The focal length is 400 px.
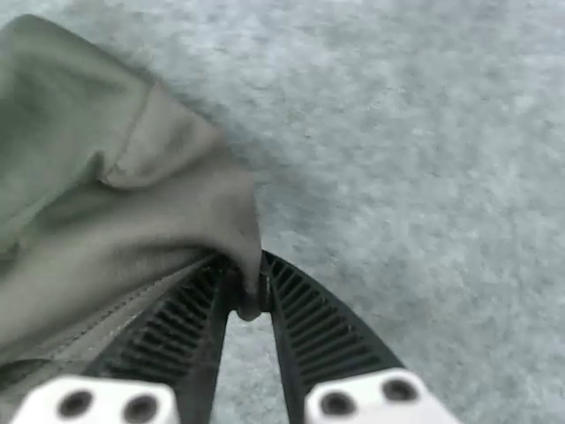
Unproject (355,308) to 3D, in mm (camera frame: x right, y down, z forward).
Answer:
(31, 40, 159)

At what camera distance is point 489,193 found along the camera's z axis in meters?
0.16

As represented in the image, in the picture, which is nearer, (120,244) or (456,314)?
(120,244)

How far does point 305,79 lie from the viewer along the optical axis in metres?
0.15

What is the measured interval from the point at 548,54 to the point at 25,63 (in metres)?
0.19

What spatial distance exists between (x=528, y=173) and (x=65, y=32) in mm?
177

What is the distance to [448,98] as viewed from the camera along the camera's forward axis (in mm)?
155

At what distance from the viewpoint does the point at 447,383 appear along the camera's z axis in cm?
16.7

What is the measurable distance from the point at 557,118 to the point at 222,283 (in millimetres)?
147

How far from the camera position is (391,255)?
158mm

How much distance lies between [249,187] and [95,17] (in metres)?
0.08

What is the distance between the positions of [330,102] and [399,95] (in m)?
0.03

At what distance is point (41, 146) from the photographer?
134 mm

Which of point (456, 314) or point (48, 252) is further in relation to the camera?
point (456, 314)

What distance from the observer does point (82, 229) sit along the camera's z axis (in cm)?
13.2

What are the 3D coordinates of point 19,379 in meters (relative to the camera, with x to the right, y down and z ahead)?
(-0.088, 0.059, 0.136)

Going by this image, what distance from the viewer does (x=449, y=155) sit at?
0.16 metres

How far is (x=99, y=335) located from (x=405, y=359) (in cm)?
11.7

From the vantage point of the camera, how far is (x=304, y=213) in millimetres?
153

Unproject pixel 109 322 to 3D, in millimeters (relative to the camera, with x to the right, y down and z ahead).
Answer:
(-57, 39, 136)
